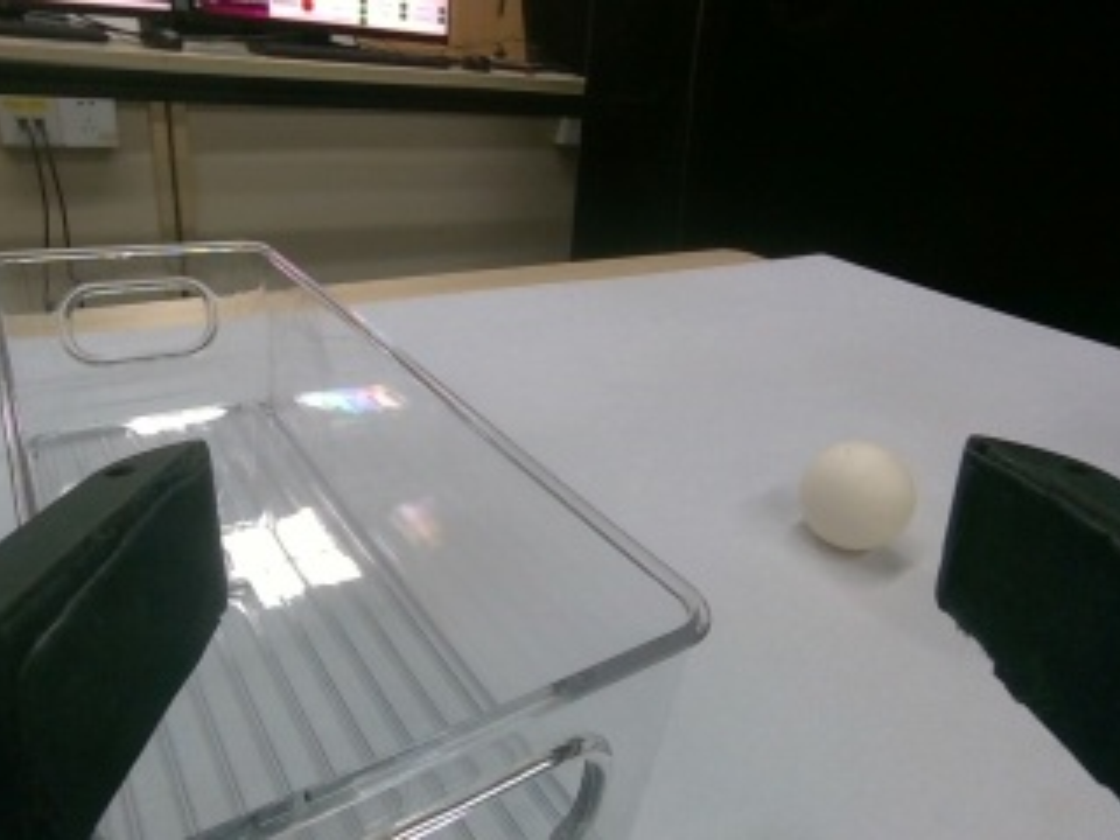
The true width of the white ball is 38 mm.
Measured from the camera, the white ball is 265 mm away.
